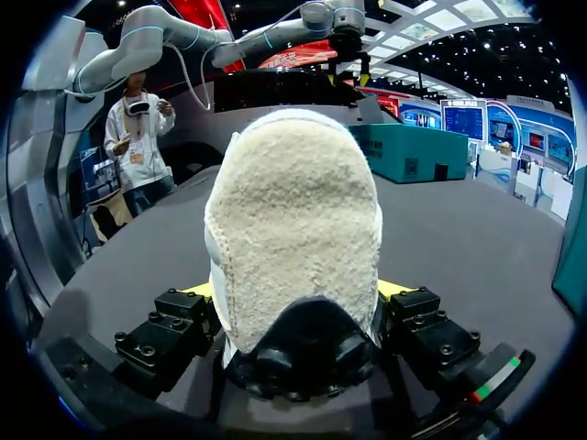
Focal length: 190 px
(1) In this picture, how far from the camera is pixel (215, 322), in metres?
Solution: 0.082
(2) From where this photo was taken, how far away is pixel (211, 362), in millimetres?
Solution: 85
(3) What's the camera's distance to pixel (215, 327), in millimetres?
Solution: 82
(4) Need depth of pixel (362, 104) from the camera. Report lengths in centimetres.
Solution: 82.6
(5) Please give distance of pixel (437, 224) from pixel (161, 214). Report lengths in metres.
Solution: 0.496
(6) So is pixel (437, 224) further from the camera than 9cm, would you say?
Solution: yes
